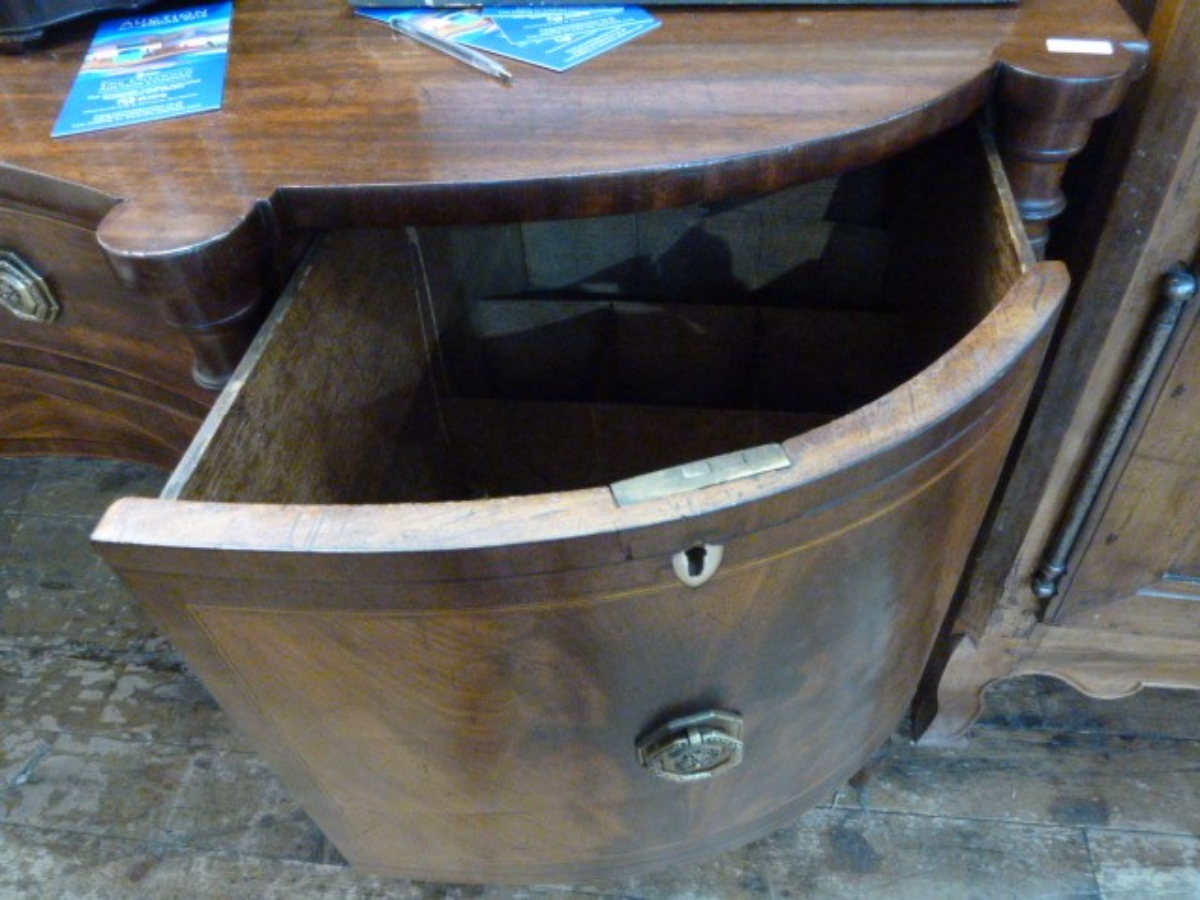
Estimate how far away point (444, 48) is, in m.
0.594
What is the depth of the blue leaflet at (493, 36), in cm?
61.1
